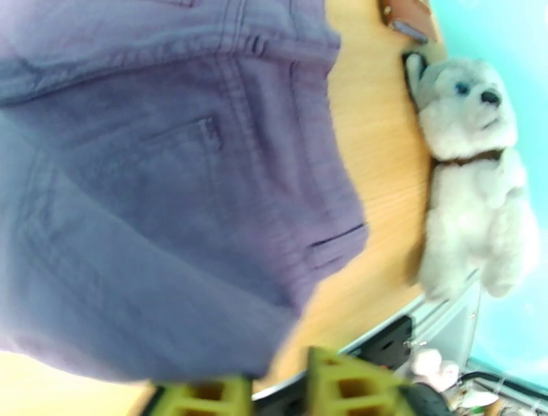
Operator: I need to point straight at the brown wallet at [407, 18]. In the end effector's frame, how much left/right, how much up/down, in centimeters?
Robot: It's 11.7 cm to the right and 15.8 cm up.
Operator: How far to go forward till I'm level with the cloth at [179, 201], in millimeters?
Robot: 73 mm or so.
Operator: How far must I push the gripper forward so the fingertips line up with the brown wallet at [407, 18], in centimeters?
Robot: About 20.4 cm, forward only.
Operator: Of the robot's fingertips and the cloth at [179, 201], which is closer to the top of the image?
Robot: The cloth at [179, 201] is closer to the top edge than the robot's fingertips.
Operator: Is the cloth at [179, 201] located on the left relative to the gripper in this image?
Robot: Yes.
